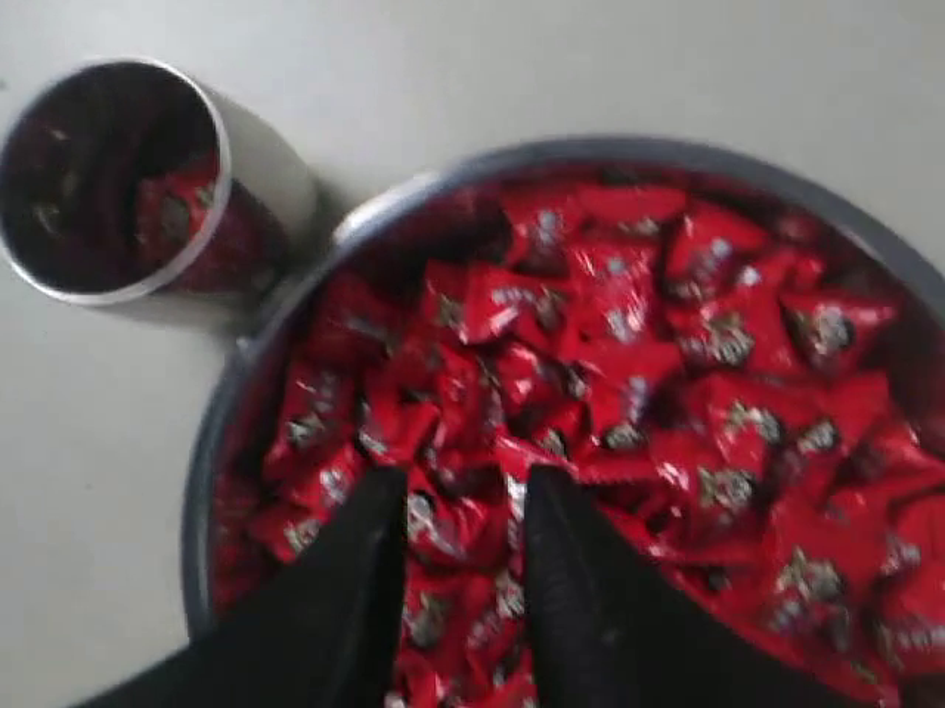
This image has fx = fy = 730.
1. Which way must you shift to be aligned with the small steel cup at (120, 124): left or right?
Left.
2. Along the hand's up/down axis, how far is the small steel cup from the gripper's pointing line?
0.052 m up.
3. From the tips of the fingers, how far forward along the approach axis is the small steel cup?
0.115 m.
